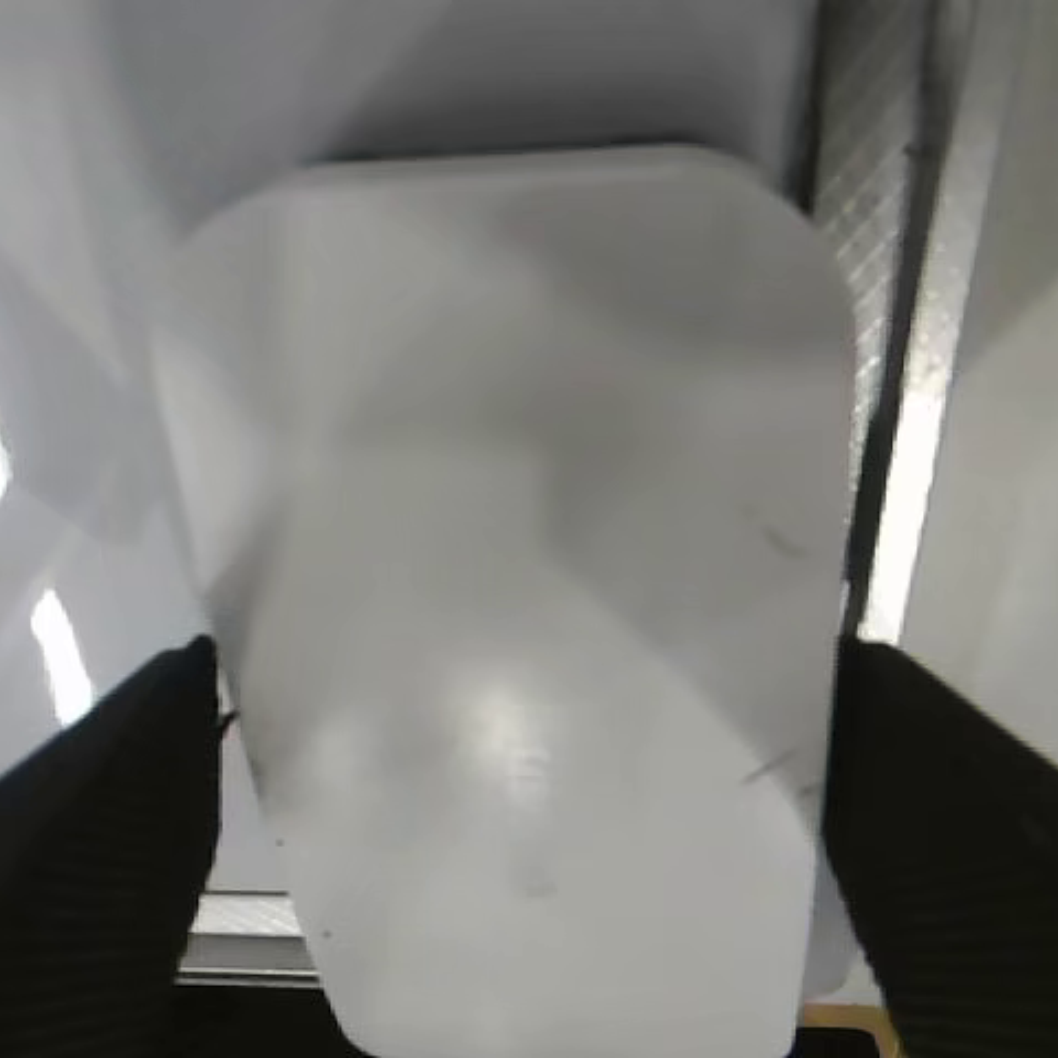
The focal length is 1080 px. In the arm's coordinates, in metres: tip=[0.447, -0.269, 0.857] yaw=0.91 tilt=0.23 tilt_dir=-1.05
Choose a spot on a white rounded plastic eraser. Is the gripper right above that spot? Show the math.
White rounded plastic eraser: pixel (523, 554)
Spot straight below the gripper: (517, 716)
Offset right in the picture ~ 0.000 m
Offset up in the picture ~ 0.023 m
Picture right, in the arm's axes = (cos(yaw), sin(yaw)) = (cos(0.91), sin(0.91)) = (0.614, 0.790)
Picture up, in the arm's axes = (-sin(yaw), cos(yaw)) = (-0.790, 0.614)
Move = offset right * picture right + offset up * picture up = 0.000 * (0.614, 0.790) + 0.023 * (-0.790, 0.614) = (-0.018, 0.014) m
Goal = tip + move = (0.447, -0.269) + (-0.018, 0.014) = (0.429, -0.255) m
Length of the move = sqrt((-0.018)**2 + 0.014**2) = 0.023 m
Lined up (within 0.02 m)? 0.023 >= 0.02, so no
